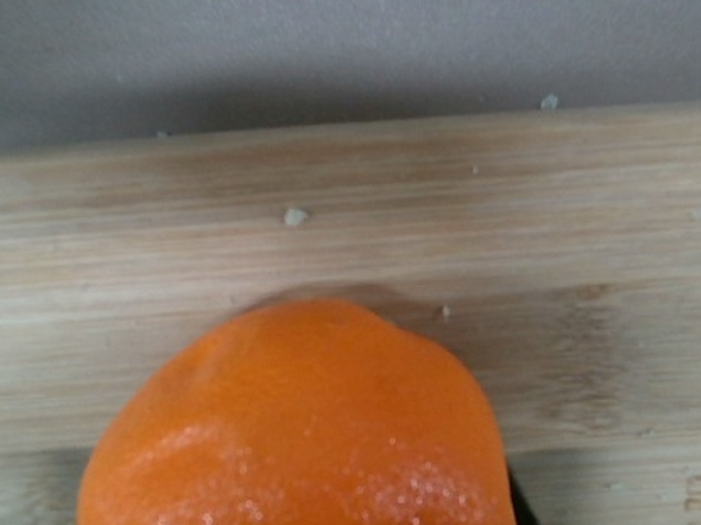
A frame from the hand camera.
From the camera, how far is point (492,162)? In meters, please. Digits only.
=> 0.128
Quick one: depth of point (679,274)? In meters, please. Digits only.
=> 0.136
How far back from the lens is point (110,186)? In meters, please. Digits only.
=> 0.130
